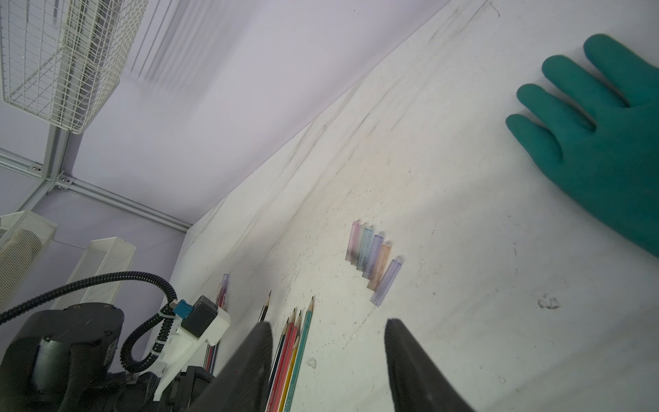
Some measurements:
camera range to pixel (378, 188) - 30 cm
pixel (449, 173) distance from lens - 24 cm
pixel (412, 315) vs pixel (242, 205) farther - Pixel (242, 205)
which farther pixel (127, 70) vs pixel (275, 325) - Pixel (127, 70)
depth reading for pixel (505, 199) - 20 cm
